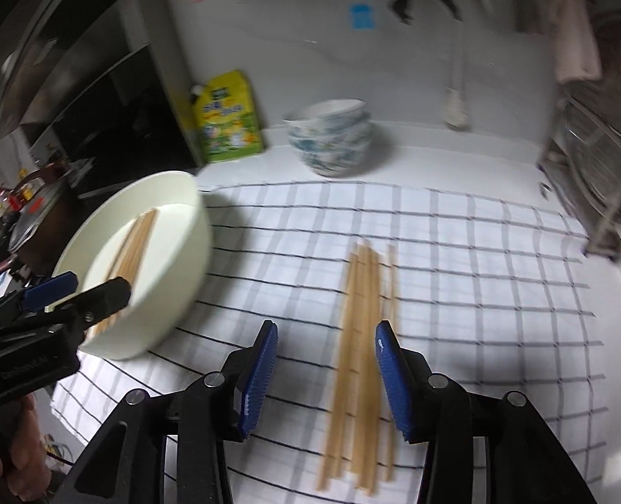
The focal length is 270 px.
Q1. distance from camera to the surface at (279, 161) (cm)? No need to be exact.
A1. 47 cm.

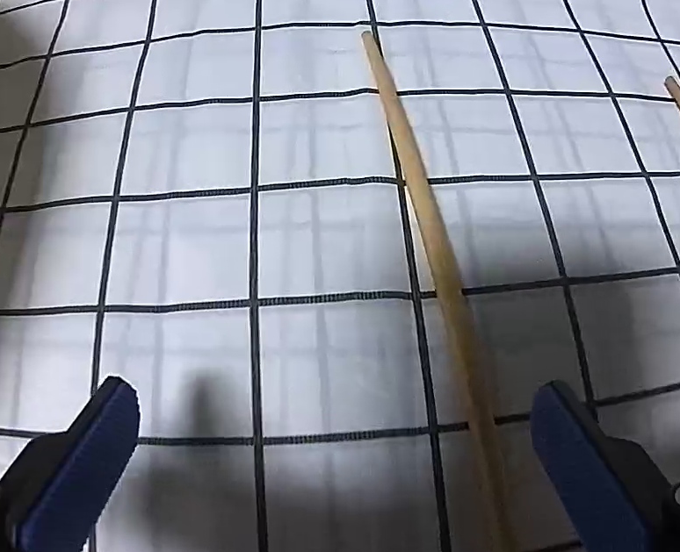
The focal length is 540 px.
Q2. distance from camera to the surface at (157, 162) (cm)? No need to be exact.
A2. 17 cm.

